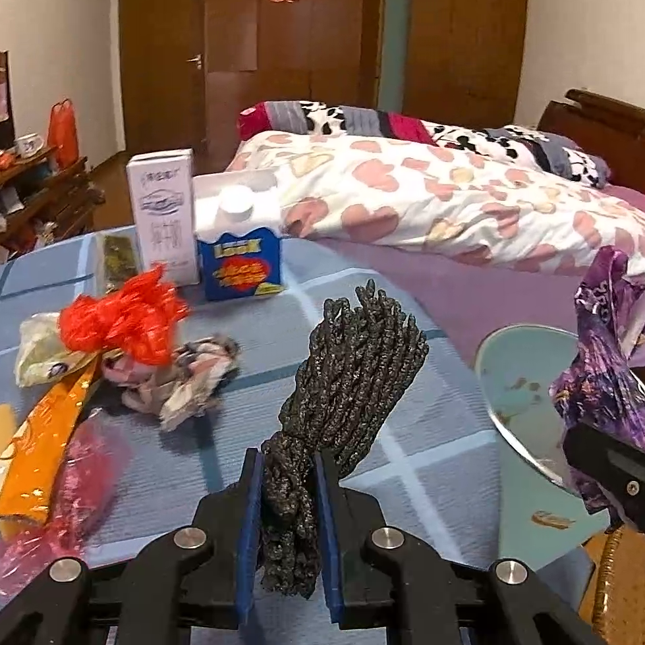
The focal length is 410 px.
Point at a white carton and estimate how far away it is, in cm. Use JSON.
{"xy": [162, 212], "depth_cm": 33.5}
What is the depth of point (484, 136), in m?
1.482
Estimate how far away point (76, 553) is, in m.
0.180
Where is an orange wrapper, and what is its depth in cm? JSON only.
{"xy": [35, 443], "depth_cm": 20.2}
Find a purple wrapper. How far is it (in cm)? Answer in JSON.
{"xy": [603, 364], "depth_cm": 13.1}
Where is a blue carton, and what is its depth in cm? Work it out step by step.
Position in the image: (240, 252)
Opposite edges: (197, 239), (278, 231)
Size in pixels = sqrt((278 - 197)^2 + (239 - 231)^2) = 81 px
Actual size ≈ 6.8 cm
Depth = focal length * actual size / size in pixels = 410 * 6.8 / 81 = 34.4 cm
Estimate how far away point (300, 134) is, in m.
1.402
